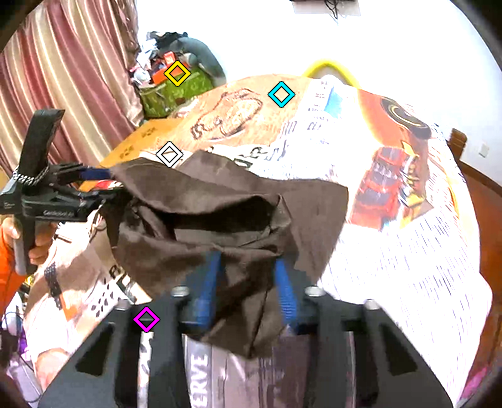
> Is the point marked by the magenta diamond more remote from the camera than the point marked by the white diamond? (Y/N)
N
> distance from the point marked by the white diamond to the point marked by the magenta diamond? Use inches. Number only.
19.6
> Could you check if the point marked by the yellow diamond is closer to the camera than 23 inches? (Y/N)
N
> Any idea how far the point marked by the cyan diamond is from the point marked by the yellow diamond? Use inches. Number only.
45.9
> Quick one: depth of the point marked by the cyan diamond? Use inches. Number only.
18.7
